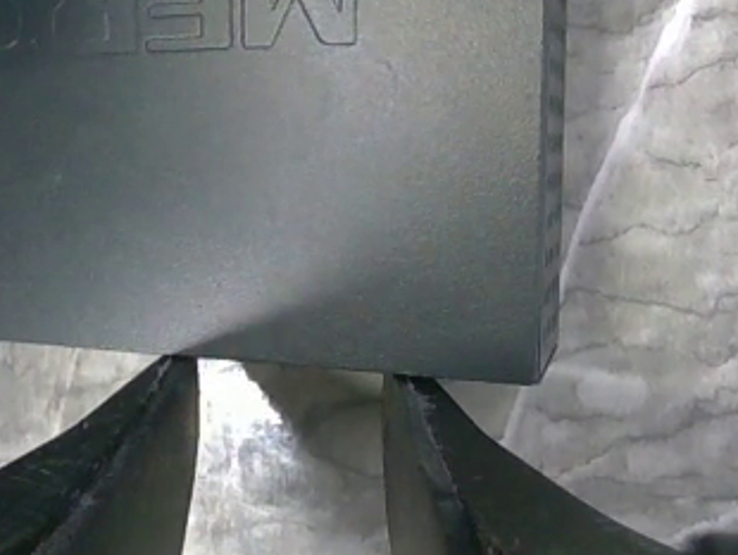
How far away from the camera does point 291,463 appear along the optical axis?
0.161 meters

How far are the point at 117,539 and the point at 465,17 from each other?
7.5 cm

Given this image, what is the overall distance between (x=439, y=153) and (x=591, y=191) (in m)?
0.029

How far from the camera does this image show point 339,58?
0.412ft

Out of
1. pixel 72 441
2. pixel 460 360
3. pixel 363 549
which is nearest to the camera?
pixel 72 441

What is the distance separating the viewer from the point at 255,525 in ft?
0.540

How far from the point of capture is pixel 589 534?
80 millimetres

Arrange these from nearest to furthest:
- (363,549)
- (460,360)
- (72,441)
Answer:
1. (72,441)
2. (460,360)
3. (363,549)

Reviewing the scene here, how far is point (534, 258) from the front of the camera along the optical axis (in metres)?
0.123

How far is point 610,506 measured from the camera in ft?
0.478

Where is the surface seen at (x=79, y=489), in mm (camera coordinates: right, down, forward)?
(-28, 21, 90)

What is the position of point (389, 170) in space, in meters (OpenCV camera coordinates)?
(0.003, -0.014, 0.126)

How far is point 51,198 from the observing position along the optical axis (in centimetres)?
14.1

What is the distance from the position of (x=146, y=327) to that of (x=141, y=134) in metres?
0.029

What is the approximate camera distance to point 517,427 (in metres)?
0.148

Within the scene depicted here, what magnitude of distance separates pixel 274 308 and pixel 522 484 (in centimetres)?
5.2

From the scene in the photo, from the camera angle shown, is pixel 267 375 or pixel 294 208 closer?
pixel 294 208

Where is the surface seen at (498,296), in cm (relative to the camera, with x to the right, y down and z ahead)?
(1.7, 0.2, 12.5)

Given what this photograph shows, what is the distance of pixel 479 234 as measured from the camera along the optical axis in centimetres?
12.4

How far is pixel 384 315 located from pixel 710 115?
0.054 metres

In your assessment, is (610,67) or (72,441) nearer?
(72,441)

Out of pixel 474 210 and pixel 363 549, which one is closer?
pixel 474 210
